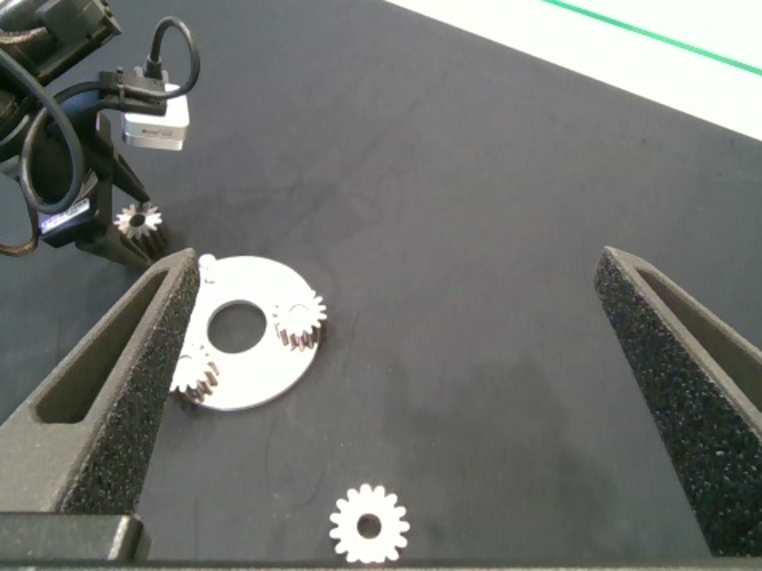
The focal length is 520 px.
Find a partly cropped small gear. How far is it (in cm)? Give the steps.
Position in the image: (368, 530)
Edges: (335, 523), (407, 523)
Apparent size = 407 - 335 = 72 px
True size: about 4.6 cm
Depth = focal length * true size / apparent size = 520 * 4.6 / 72 = 33.2 cm
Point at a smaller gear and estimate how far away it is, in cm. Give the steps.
Position in the image: (194, 378)
Edges: (188, 399), (205, 349)
Apparent size = sqrt((205 - 188)^2 + (399 - 349)^2) = 53 px
True size: about 3.9 cm
Depth = focal length * true size / apparent size = 520 * 3.9 / 53 = 38.3 cm
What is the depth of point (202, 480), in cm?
37.3
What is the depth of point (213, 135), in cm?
56.0
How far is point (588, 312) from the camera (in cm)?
44.5
